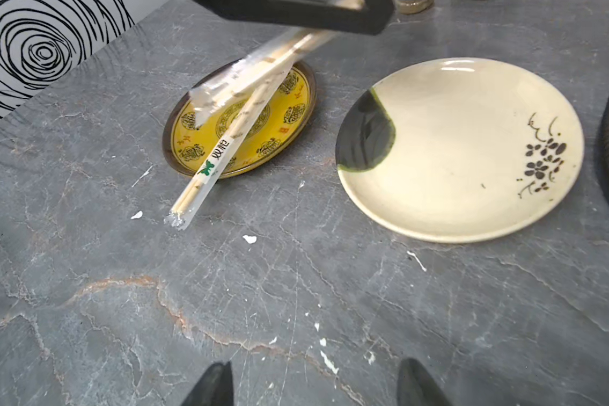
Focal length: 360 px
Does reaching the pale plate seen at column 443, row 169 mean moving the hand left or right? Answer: The answer is right.
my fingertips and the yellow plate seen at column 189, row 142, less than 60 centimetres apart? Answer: yes
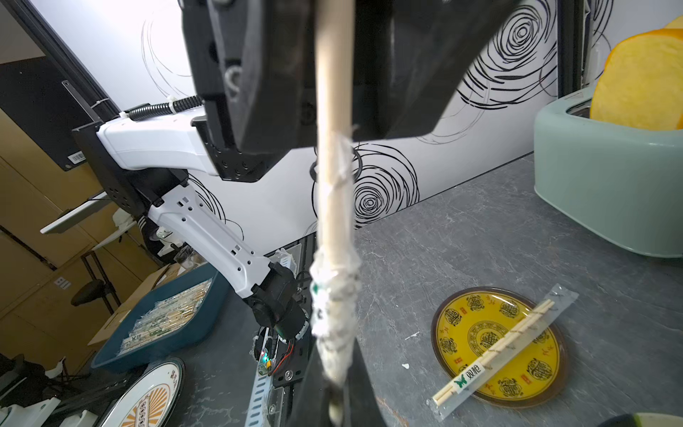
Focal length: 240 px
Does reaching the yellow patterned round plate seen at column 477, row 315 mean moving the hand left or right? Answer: The answer is right.
